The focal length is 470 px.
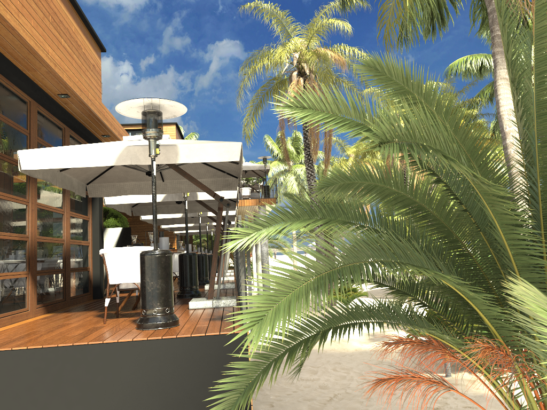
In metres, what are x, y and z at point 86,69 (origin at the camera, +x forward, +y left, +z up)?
(8.35, 3.29, 2.24)

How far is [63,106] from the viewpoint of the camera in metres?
7.03

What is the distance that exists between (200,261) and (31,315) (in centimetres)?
529

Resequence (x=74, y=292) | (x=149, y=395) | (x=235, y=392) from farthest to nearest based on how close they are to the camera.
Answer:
(x=74, y=292), (x=149, y=395), (x=235, y=392)

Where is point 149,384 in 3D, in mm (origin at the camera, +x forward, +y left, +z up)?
(3829, 1004, -1526)

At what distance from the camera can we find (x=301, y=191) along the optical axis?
53.6 m

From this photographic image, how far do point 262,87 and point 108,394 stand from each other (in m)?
18.8

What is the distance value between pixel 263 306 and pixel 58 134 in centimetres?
584

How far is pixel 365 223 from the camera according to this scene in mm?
4093

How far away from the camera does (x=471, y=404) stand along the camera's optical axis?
7023mm

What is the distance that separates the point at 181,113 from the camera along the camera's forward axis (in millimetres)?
4963

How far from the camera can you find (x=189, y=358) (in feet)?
12.7

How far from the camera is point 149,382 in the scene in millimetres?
3831

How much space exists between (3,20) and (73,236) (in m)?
4.05

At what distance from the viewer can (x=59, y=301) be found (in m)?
6.91

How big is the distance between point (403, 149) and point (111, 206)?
300 inches

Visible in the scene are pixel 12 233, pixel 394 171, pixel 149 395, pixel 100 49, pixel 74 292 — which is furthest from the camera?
pixel 100 49

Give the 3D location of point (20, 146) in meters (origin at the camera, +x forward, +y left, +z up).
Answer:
(5.88, 3.15, 0.61)

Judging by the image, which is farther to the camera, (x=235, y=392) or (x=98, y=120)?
(x=98, y=120)

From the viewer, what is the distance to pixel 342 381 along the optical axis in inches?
360

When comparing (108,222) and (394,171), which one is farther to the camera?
(108,222)

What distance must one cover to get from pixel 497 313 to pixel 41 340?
12.0ft

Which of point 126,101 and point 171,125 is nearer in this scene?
point 126,101
